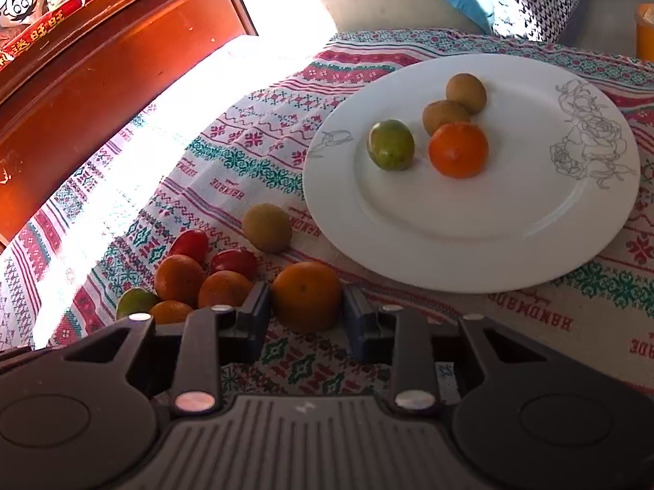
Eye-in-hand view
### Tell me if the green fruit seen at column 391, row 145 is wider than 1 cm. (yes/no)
yes

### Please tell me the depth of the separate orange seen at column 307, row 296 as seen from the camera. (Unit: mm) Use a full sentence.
The separate orange seen at column 307, row 296 is at a depth of 130 mm.

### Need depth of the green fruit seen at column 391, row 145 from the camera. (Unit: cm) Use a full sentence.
From where the picture was taken, the green fruit seen at column 391, row 145 is about 20.5 cm away.

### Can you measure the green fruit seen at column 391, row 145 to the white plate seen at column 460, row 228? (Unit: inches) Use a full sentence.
The distance from the green fruit seen at column 391, row 145 to the white plate seen at column 460, row 228 is 2.4 in.

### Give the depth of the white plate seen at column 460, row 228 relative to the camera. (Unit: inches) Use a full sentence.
The white plate seen at column 460, row 228 appears at a camera distance of 6.8 in.

